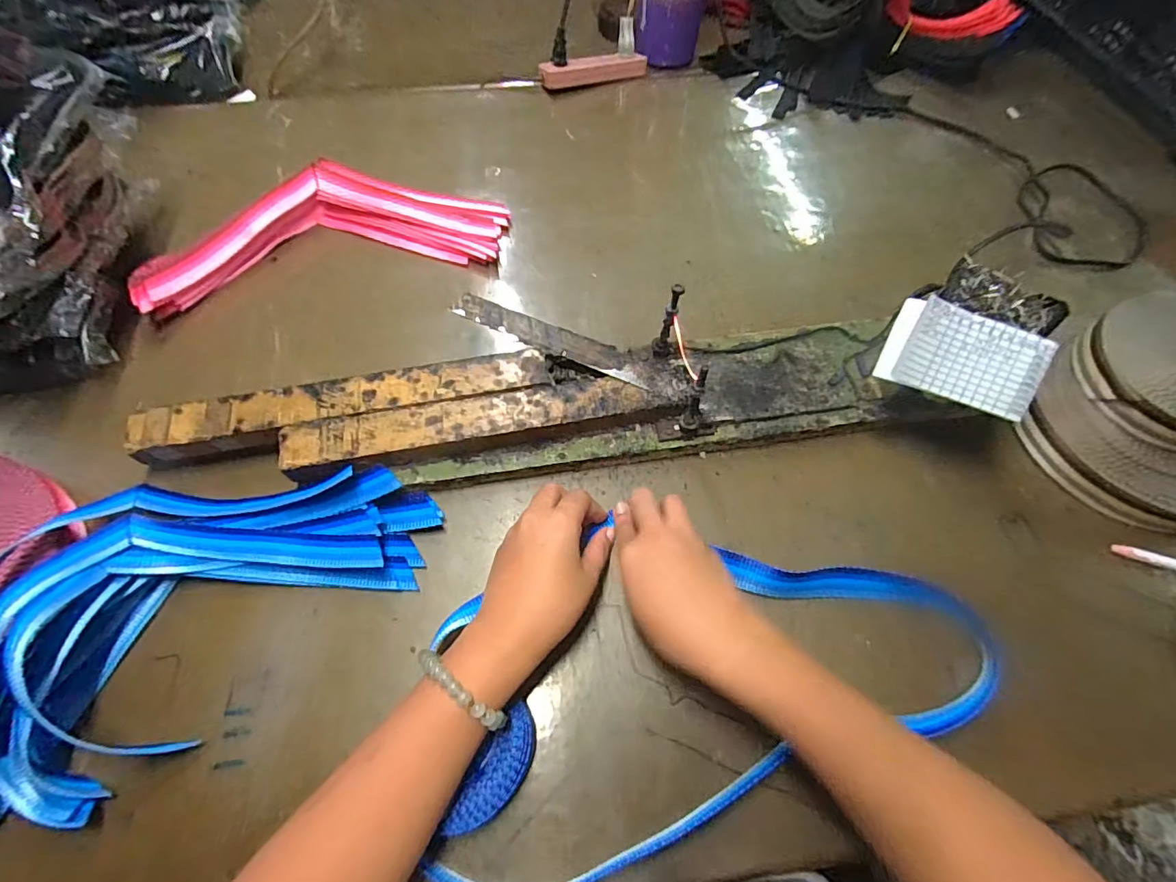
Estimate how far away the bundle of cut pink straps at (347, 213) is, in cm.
53.4
